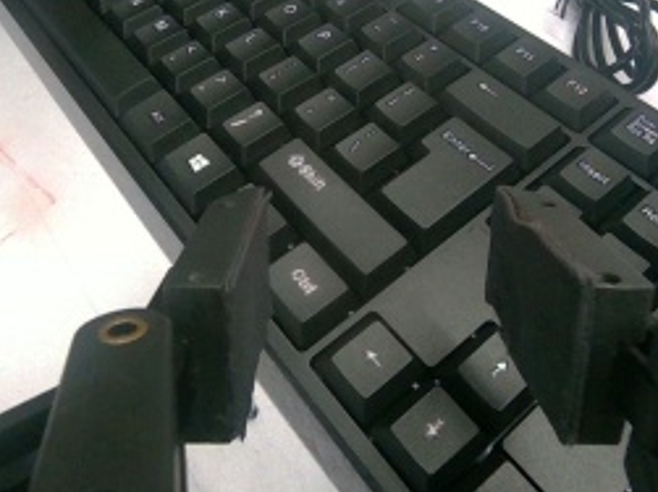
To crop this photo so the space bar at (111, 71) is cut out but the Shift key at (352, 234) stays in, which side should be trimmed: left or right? left
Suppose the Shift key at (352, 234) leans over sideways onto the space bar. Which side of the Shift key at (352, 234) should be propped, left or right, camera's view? left
